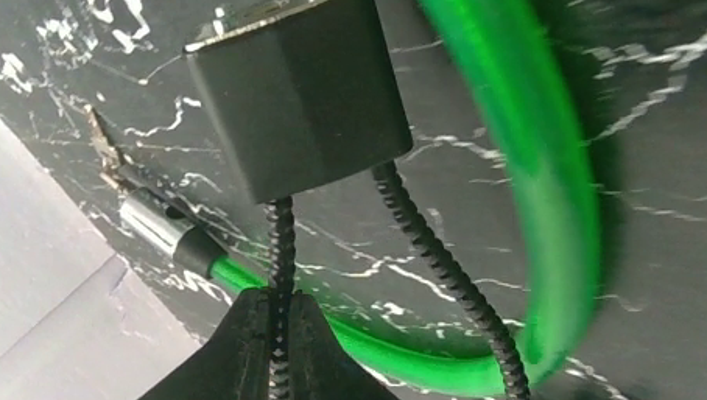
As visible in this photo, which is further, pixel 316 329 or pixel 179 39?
pixel 179 39

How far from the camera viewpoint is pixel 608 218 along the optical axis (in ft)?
0.426

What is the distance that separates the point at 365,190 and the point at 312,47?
0.267 ft

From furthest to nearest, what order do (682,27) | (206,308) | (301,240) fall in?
(206,308) → (301,240) → (682,27)

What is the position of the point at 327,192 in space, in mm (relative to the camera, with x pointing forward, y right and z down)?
(205, -8, -2)

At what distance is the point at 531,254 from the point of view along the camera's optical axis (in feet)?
0.456

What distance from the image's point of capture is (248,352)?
10.1 cm

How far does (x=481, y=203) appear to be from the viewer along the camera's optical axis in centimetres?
15.4

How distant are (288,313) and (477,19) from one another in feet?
0.200

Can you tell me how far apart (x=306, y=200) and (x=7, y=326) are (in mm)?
453

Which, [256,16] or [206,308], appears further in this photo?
[206,308]

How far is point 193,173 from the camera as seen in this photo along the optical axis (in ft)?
0.914

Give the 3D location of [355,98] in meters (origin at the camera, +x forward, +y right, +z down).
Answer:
(0.116, 0.000, -0.017)

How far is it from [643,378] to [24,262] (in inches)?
21.03

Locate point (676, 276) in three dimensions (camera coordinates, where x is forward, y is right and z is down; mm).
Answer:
(129, 59, 14)

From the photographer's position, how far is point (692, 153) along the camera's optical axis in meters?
0.107

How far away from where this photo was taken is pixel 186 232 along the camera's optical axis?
32.0 centimetres

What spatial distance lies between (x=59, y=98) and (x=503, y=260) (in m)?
0.271

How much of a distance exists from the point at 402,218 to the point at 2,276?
52.1 cm

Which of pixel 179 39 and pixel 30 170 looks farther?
pixel 30 170

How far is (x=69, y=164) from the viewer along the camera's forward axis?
455 mm

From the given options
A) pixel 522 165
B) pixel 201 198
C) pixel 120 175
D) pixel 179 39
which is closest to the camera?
pixel 522 165

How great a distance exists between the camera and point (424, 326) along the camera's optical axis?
227 millimetres
